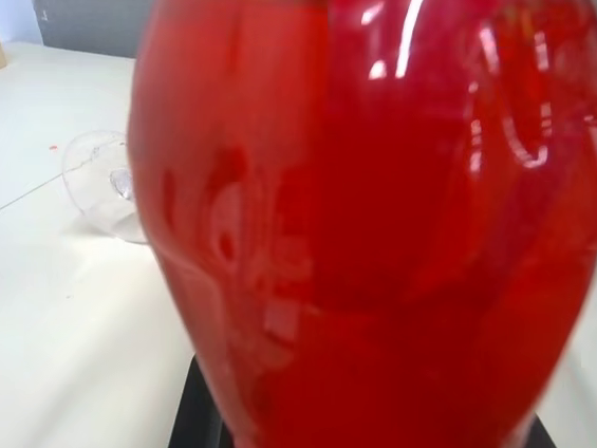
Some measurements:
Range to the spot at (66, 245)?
28.3 cm
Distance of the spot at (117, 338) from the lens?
22.0 cm
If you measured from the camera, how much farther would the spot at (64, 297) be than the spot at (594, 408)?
4.3 cm
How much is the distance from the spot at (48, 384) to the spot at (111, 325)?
4.1 cm
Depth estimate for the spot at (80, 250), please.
27.8 cm
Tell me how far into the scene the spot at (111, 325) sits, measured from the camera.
22.7 cm
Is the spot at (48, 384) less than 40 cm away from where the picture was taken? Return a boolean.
true
